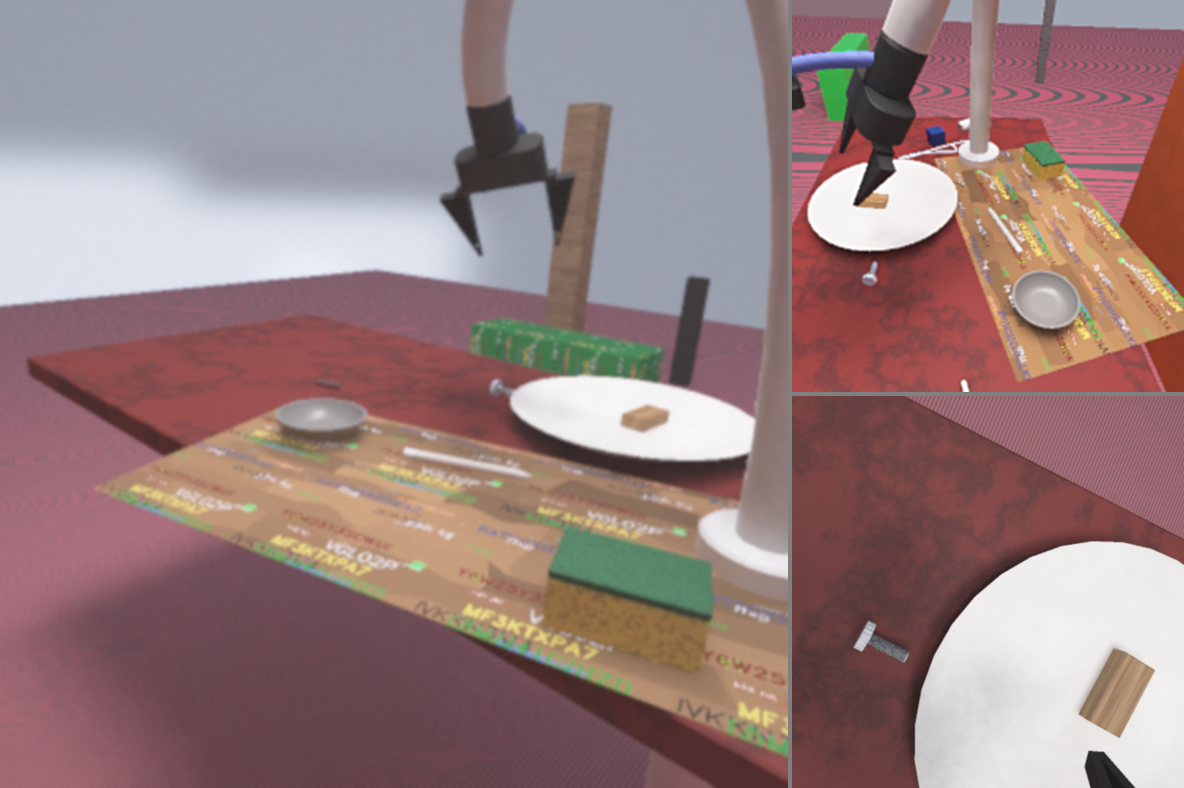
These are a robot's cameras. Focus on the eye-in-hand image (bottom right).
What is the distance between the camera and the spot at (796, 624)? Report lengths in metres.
About 0.255m.
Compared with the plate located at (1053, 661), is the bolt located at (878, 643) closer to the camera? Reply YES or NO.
YES
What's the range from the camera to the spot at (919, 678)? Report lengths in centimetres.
27.8cm, roughly.
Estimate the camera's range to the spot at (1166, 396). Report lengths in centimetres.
Roughly 102.4cm from the viewpoint.
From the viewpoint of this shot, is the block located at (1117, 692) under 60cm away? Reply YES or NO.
YES
